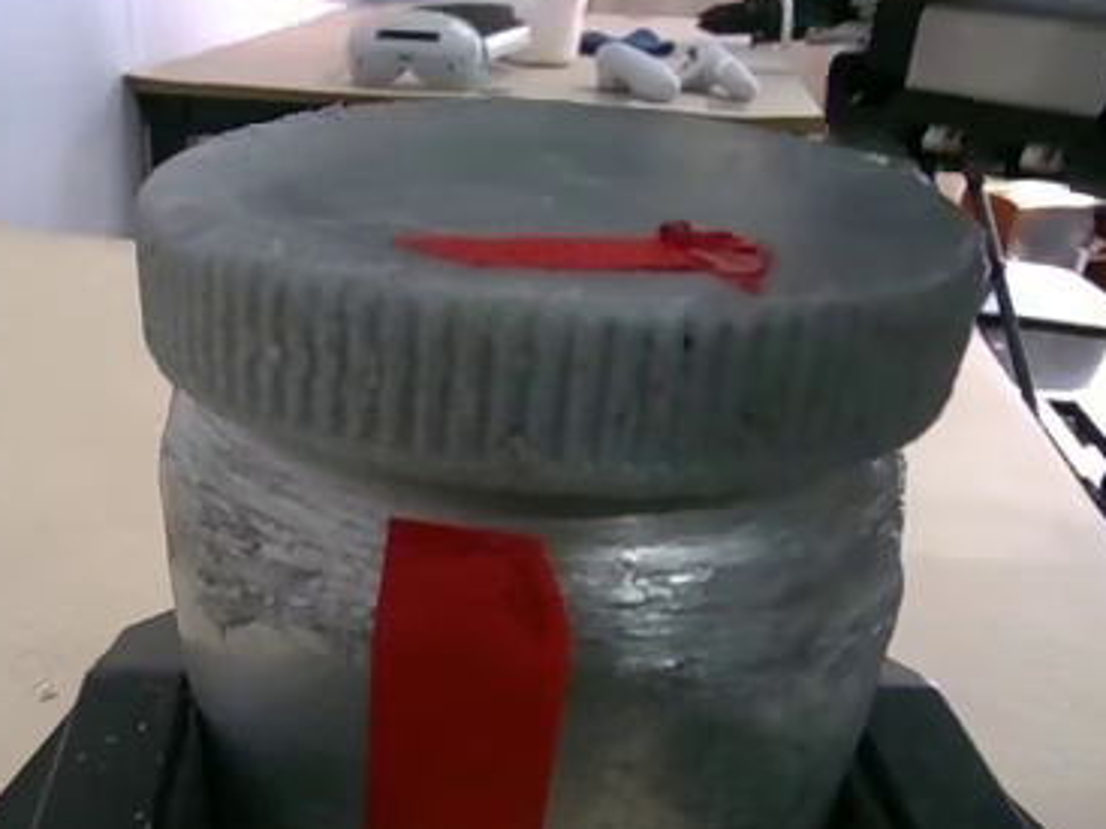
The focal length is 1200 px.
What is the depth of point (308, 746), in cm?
6.5
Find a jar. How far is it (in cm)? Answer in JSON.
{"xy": [513, 737], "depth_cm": 5.9}
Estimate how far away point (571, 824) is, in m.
0.061
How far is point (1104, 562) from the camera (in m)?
0.414
